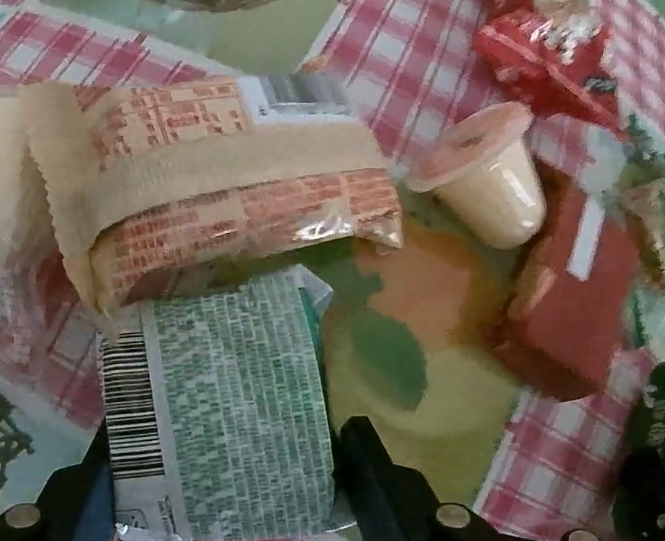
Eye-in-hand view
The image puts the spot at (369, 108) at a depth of 6.5 in.
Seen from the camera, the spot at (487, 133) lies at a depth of 5.4 in.
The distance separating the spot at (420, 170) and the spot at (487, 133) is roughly 1.1 in.
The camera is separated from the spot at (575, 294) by 5.5 in.
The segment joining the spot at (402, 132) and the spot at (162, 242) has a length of 4.2 in.
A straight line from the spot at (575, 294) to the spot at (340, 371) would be 3.2 in long.
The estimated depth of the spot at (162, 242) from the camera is 3.6 in.
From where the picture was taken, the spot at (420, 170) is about 6.1 in away.
